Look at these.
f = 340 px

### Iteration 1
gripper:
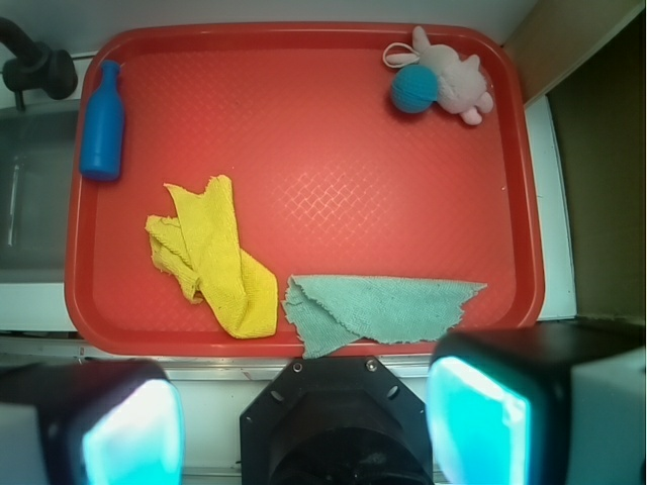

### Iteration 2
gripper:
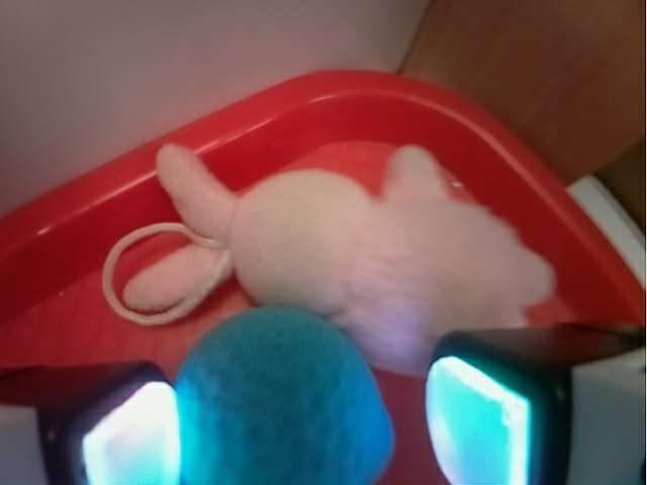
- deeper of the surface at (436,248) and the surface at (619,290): surface at (619,290)
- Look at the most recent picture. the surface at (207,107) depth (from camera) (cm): 9.8
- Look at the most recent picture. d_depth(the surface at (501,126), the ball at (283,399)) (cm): 5.1
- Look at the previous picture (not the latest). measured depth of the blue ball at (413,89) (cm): 27.8
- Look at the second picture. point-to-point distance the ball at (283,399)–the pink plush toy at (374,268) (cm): 3.1
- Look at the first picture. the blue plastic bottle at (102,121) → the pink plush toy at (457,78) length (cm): 31.7
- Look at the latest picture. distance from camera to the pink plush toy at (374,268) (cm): 6.8
